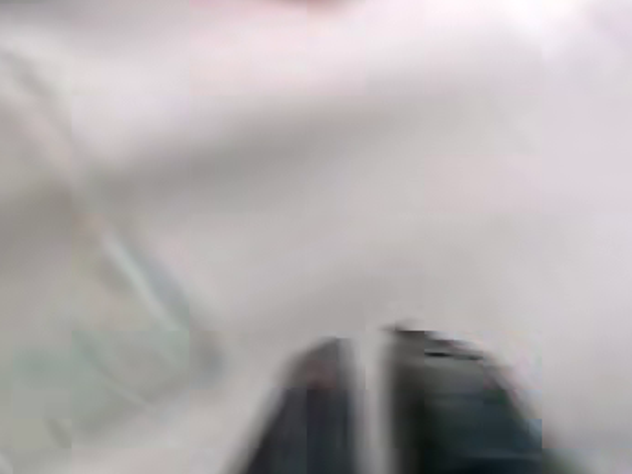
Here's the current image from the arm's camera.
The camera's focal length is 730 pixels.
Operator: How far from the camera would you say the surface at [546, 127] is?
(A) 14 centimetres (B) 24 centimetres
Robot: B
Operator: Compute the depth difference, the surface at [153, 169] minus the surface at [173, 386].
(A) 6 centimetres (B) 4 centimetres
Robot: B
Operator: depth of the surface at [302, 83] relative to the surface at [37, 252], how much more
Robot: 5 centimetres
